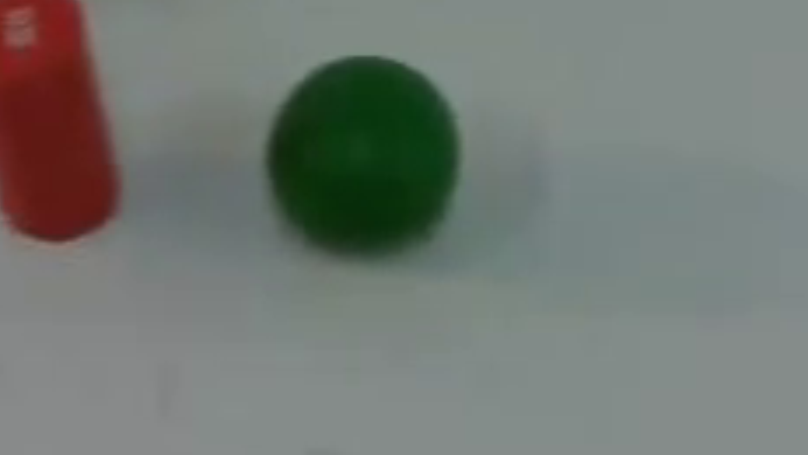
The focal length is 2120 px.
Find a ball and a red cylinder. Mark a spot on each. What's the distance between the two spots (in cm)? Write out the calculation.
Ball: pixel (362, 152), depth ≈ 46.1 cm
Red cylinder: pixel (19, 36), depth ≈ 45.2 cm
Offset in the image plane ≈ 7.7 cm
Depth offset = 46.1 - 45.2 = 0.9 cm
Distance = √(offset in the image plane² + depth offset²) = √(7.7² + 0.9²) = 7.8 cm
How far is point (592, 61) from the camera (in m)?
0.518
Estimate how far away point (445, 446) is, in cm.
45.0
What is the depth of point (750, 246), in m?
0.479
